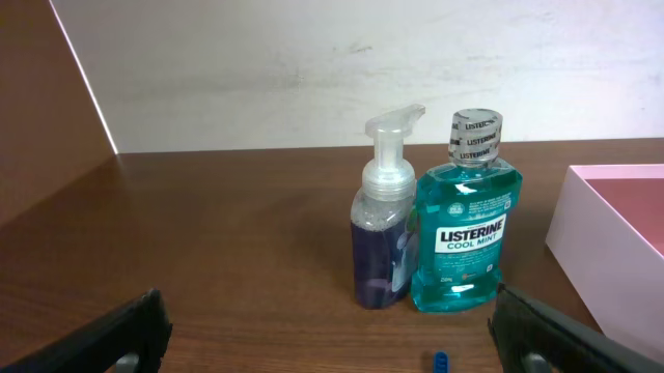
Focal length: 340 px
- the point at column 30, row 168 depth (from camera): 53.8 cm
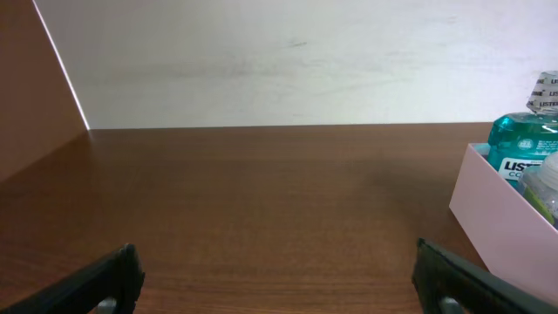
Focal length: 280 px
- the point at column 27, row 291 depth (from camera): 29.8 cm
